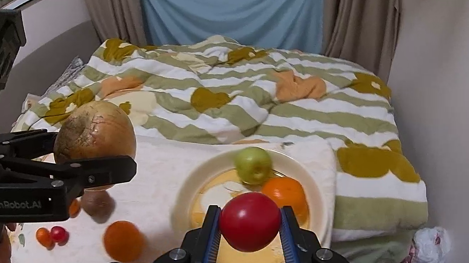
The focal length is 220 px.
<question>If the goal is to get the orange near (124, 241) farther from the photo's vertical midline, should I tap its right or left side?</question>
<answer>right</answer>
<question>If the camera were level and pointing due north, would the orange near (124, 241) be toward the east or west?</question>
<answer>west</answer>
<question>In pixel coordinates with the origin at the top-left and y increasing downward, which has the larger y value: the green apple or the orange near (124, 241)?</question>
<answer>the orange</answer>
